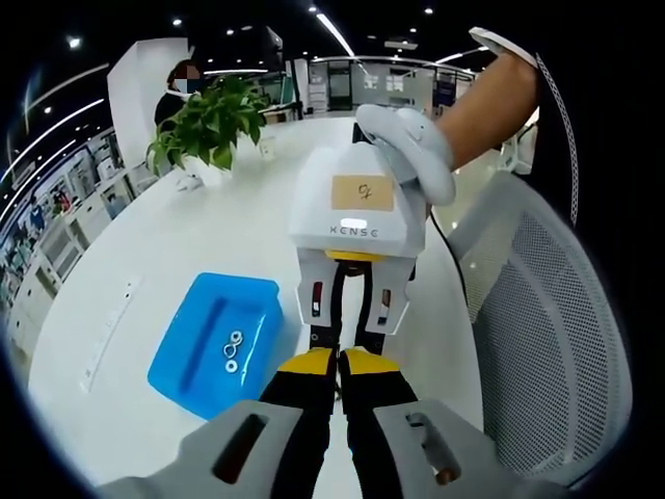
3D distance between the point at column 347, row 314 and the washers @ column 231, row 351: 15.2 centimetres
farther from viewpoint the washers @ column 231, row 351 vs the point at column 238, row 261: the point at column 238, row 261
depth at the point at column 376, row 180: 9.0 centimetres
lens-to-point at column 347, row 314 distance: 26.3 centimetres
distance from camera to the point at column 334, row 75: 476.1 centimetres
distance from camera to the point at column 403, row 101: 474.3 centimetres
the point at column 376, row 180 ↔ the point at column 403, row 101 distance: 639.9 centimetres
